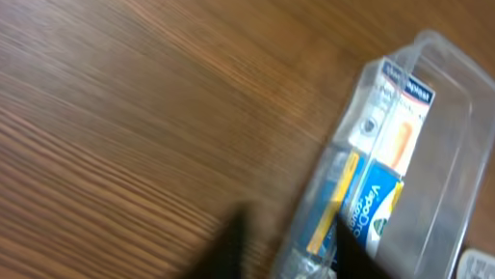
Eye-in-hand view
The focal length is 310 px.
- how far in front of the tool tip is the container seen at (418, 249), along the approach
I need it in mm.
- approximately 208 millimetres
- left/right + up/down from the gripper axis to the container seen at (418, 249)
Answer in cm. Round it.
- 16 centimetres to the right; 27 centimetres down
